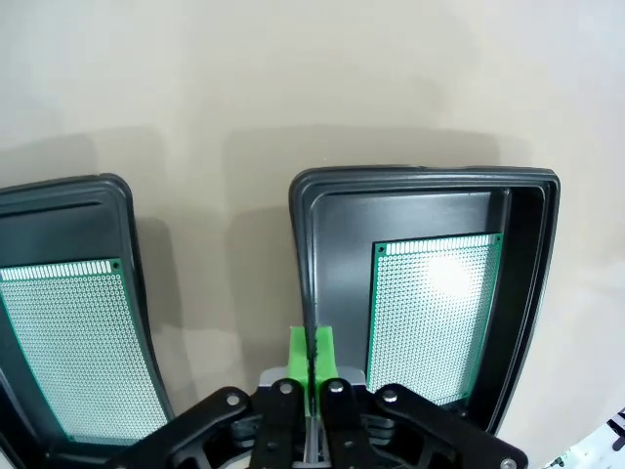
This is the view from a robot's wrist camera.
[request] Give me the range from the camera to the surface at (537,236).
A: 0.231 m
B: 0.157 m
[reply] B
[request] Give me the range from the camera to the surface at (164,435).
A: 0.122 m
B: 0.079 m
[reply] B
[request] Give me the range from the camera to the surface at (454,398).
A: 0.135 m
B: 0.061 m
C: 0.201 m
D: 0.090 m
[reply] C
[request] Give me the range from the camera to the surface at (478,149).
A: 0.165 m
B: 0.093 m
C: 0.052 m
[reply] A
